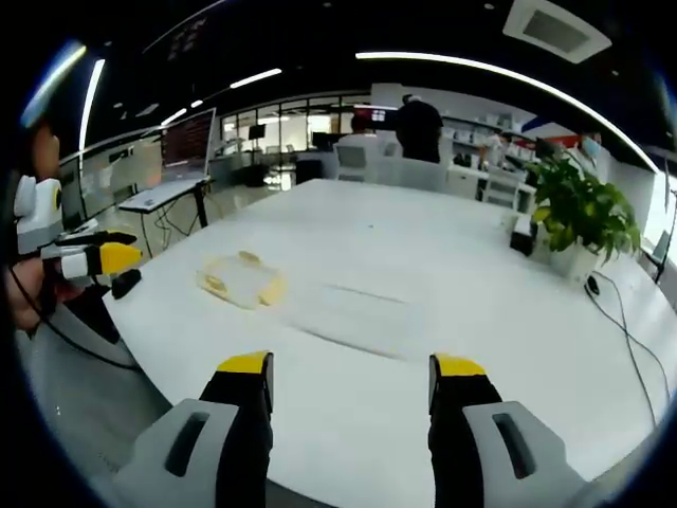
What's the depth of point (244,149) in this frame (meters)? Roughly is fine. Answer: 4.88 m
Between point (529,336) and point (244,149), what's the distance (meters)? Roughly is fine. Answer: 6.20 m
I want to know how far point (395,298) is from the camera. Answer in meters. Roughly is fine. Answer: 0.36 m
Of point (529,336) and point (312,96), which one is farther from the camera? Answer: point (312,96)
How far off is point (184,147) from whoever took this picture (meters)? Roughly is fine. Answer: 0.60 m
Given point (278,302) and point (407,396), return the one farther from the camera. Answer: point (278,302)
